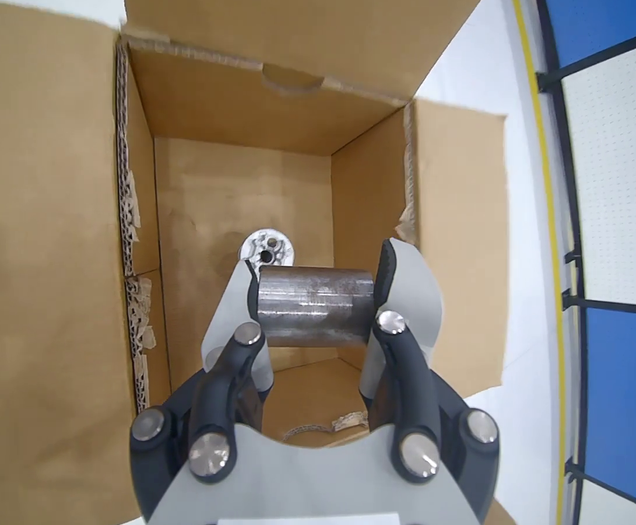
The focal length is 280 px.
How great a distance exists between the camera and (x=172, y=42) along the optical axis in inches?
6.74

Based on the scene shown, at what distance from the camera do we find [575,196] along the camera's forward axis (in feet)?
5.50

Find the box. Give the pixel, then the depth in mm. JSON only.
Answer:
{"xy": [224, 117], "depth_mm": 267}

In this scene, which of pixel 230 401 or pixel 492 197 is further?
pixel 492 197

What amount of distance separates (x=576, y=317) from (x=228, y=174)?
2534 millimetres

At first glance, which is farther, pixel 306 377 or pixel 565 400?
pixel 565 400

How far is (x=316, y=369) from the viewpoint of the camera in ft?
1.21

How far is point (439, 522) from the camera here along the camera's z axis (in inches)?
1.93

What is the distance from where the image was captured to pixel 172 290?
0.31 meters

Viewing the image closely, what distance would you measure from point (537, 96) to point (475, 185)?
2.10 meters

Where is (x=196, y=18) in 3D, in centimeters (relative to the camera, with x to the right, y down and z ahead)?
(-7.4, -14.6, 15.9)

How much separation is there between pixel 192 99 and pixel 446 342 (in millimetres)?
322

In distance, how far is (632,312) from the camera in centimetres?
156.1

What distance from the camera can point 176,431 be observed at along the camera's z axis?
0.07 meters

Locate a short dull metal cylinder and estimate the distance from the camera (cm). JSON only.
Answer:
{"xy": [312, 307], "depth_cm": 10.9}

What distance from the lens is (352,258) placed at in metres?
0.34

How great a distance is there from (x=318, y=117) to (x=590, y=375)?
267.0 centimetres

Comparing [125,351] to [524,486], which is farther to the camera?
[524,486]

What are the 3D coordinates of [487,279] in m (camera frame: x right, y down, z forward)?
(0.178, 0.022, 0.288)
